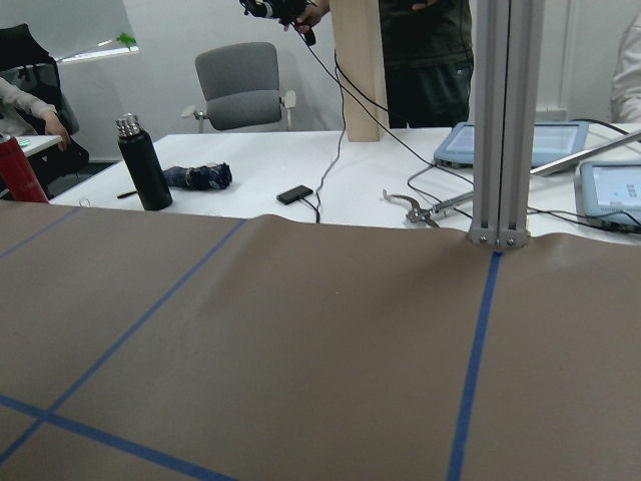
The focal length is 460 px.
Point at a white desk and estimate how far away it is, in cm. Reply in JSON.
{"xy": [351, 161], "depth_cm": 116.8}
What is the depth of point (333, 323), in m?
0.52
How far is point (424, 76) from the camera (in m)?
1.46
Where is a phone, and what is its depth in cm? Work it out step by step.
Position in the image: (295, 193)
Endpoints: (279, 202), (310, 188)
Size in pixels = √((310 − 279)² + (202 − 188)²) = 34 px
Real size ≈ 7.8 cm
Depth = focal length × real size ÷ size in pixels = 460 × 7.8 ÷ 34 = 105.5 cm
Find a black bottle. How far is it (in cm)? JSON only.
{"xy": [141, 161], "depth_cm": 104.0}
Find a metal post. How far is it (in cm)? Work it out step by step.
Position in the image: (500, 120)
Endpoints: (474, 124), (533, 126)
Size in pixels = √((533 − 474)² + (126 − 124)²) = 59 px
Real size ≈ 6.0 cm
Depth = focal length × real size ÷ size in pixels = 460 × 6.0 ÷ 59 = 46.8 cm
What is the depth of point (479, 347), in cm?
45.4
